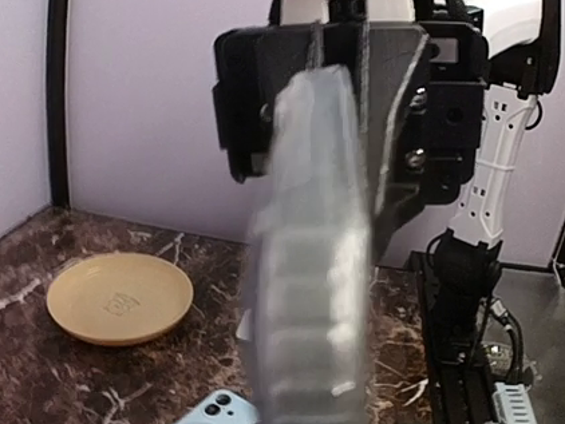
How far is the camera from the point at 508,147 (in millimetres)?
474

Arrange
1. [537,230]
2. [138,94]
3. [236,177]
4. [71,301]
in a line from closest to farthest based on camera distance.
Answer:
[236,177] < [71,301] < [537,230] < [138,94]

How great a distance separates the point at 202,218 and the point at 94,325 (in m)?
0.37

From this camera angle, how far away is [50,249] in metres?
0.70

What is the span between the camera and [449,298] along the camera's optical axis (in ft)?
1.89

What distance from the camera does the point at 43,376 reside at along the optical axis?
452 millimetres

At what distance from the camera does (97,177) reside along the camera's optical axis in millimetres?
898

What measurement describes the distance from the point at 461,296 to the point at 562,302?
274 millimetres

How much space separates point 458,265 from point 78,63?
76.8 centimetres

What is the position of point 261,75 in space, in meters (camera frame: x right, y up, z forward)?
(-0.008, 0.046, 0.153)

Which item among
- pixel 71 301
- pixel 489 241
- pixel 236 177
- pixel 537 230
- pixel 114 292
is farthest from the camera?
pixel 537 230

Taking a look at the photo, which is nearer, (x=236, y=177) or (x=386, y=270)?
(x=236, y=177)

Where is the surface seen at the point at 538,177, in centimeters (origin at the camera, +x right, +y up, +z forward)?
(44.3, 5.9, 70.9)

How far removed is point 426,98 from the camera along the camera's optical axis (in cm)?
15.9

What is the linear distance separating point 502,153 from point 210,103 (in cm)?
50.2

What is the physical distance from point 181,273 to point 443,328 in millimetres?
370

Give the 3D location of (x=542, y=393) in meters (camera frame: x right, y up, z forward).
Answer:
(0.319, -0.232, 0.478)

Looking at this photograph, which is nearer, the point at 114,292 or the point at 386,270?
the point at 114,292

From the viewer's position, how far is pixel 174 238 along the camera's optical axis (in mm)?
789

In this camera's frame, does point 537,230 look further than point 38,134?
No

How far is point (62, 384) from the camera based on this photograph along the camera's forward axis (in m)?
0.45

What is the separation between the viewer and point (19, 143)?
763 mm

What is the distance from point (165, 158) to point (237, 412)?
540mm
